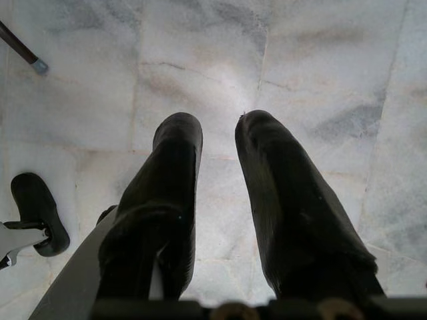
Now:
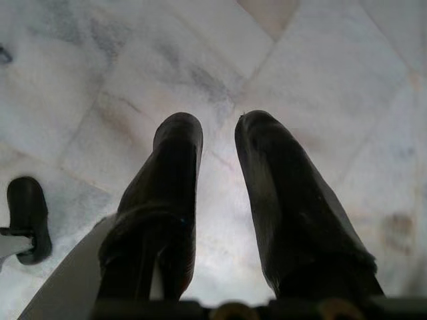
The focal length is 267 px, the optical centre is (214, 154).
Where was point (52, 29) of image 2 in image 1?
[71, 21]
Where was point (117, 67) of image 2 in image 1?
[145, 33]
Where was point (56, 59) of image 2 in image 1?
[86, 49]
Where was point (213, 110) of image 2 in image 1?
[250, 40]
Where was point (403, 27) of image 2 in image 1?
out of view
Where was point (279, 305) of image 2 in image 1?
on the gripper
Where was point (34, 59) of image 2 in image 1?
[67, 57]
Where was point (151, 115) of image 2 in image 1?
[195, 68]
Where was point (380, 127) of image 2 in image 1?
out of view
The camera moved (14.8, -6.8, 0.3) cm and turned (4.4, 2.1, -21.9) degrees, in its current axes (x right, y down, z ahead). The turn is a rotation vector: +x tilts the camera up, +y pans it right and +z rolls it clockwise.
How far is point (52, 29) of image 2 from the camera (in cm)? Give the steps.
In image 1: (71, 21)
Lens distortion: small
With the camera's turn undone = (71, 21) rotated by (-4.4, -2.1, 21.9) degrees = (120, 0)
Shift in x = 120 - 52 = 68 px
Pixels from centre = 120 - 214 = -94 px
Depth = (focal length * move right - pixels from centre * move ahead) / shift = (267 * 14.8 - (-94) * 0.3) / 68 = (3951.6 - (-28.2)) / 68 = 3979.8 / 68 = 58.5 cm
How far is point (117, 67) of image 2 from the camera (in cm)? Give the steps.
In image 1: (145, 33)
Lens distortion: small
With the camera's turn undone = (145, 33) rotated by (-4.4, -2.1, 21.9) degrees = (182, 38)
Shift in x = 182 - 117 = 65 px
Pixels from centre = 182 - 214 = -32 px
Depth = (focal length * move right - pixels from centre * move ahead) / shift = (267 * 14.8 - (-32) * 0.3) / 65 = (3951.6 - (-9.6)) / 65 = 3961.2 / 65 = 60.9 cm
